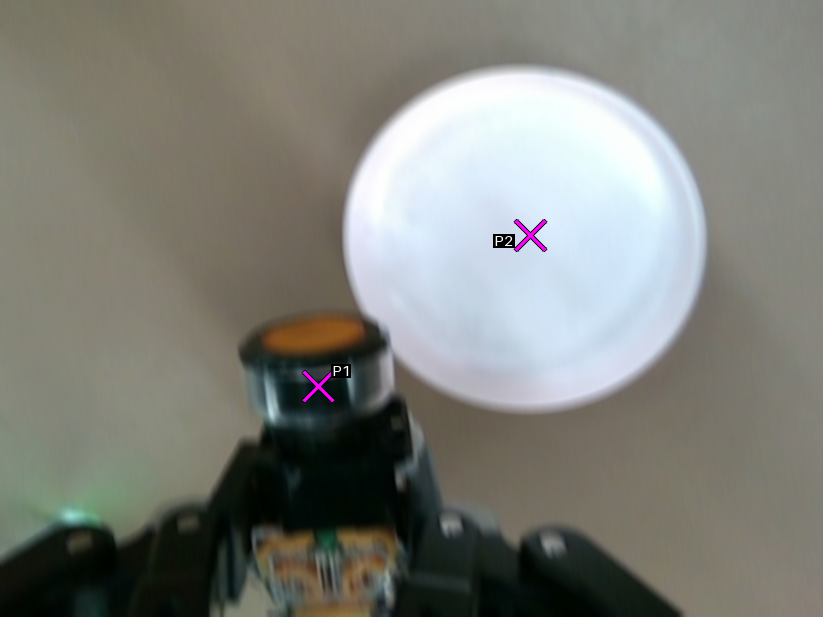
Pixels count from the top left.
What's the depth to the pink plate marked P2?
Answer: about 12.5 in
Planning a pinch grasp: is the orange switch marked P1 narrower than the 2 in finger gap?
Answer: yes
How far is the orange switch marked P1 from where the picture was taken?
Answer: about 4.9 in
